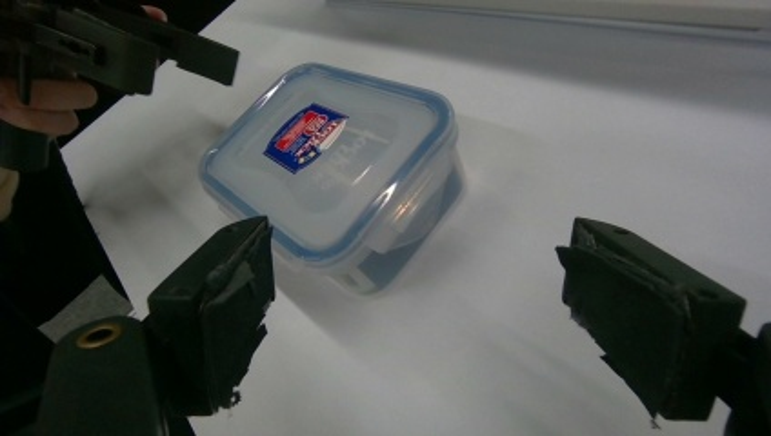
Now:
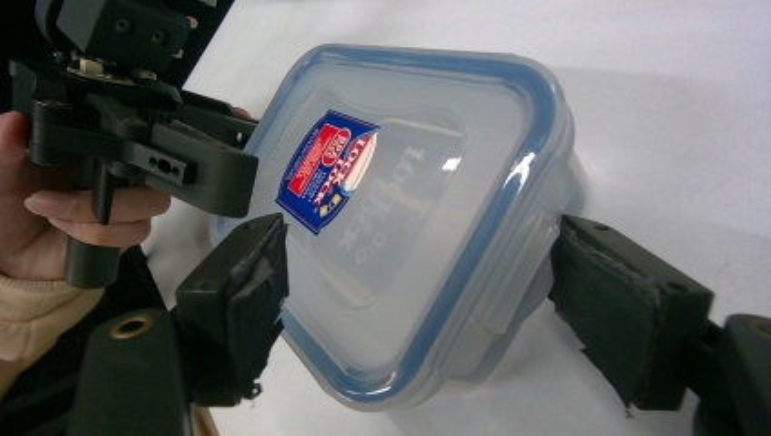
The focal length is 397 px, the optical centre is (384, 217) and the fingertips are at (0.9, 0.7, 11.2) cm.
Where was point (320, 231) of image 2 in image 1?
[298, 172]
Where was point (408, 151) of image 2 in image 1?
[365, 132]
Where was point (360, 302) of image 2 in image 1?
[320, 209]
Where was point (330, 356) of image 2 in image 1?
[292, 239]
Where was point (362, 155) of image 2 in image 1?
[334, 131]
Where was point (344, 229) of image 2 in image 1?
[315, 171]
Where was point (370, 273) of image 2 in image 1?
[329, 194]
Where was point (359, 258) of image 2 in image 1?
[323, 186]
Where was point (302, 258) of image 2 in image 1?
[281, 187]
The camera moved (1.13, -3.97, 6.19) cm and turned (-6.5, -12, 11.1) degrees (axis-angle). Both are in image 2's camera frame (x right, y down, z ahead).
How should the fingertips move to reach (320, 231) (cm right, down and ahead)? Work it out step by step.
Same point in image 1: (298, 172)
Lens distortion: small
With the camera's turn undone = (298, 172) rotated by (6.5, 12, -11.1) degrees = (370, 137)
Shift in y = 137 - 231 = -94 px
Pixels from centre = 137 - 217 = -80 px
Depth = (focal length * move down - pixels from centre * move ahead) / shift = (397 * (-3.97) - (-80) * 6.19) / (-94) = (-1576.09 - (-495.2)) / (-94) = -1080.89 / (-94) = 11.5 cm
Right of the camera = (x - centre x) * depth / focal length = (320 - 384) * 11.5 / 397 = -1.9 cm
Down from the camera = (y - centre y) * depth / focal length = (231 - 217) * 11.5 / 397 = 0.4 cm
Offset = (right, down, depth) - fingertips = (-1.9, 0.4, 11.5) - (0.9, 0.7, 11.2) = (-2.8, -0.3, 0.3) cm
Between the fingers? maybe
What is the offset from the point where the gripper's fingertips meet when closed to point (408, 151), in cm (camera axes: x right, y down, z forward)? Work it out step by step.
Same point in image 1: (365, 132)
Lens distortion: small
With the camera's turn undone = (365, 132) rotated by (6.5, 12, -11.1) degrees = (428, 80)
Shift in y = 80 - 151 = -71 px
Pixels from centre = 80 - 217 = -137 px
Depth = (focal length * move down - pixels from centre * move ahead) / shift = (397 * (-3.97) - (-137) * 6.19) / (-71) = (-1576.09 - (-848.03)) / (-71) = -728.06 / (-71) = 10.3 cm
Right of the camera = (x - centre x) * depth / focal length = (408 - 384) * 10.3 / 397 = 0.6 cm
Down from the camera = (y - centre y) * depth / focal length = (151 - 217) * 10.3 / 397 = -1.7 cm
Offset = (right, down, depth) - fingertips = (0.6, -1.7, 10.3) - (0.9, 0.7, 11.2) = (-0.3, -2.4, -0.9) cm
Between the fingers? no
